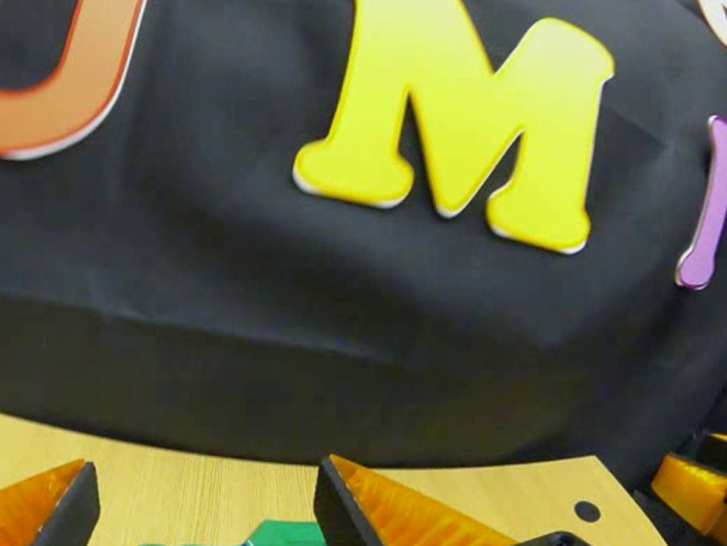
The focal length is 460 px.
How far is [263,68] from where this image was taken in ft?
1.139

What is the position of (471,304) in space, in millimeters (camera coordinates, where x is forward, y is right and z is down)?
(449, 112, 35)

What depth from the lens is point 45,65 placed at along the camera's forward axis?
290 mm

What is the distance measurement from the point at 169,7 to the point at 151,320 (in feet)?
1.088

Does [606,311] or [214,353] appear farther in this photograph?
[606,311]

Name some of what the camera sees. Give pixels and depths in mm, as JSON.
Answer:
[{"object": "bench", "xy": [168, 491], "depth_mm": 354}]

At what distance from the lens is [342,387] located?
444 millimetres

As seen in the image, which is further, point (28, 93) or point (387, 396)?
point (387, 396)

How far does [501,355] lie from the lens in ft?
1.581

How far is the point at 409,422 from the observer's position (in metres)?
0.487

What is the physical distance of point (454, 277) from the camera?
43.6 cm

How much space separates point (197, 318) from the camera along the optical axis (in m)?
0.384

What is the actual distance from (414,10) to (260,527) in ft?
1.836

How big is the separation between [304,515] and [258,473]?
77 mm

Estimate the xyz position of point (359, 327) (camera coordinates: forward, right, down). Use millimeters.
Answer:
(425, -3, 58)

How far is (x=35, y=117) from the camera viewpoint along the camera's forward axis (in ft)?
0.976

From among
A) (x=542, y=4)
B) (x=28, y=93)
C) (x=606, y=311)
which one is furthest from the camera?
(x=606, y=311)

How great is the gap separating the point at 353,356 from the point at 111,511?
28.5 cm
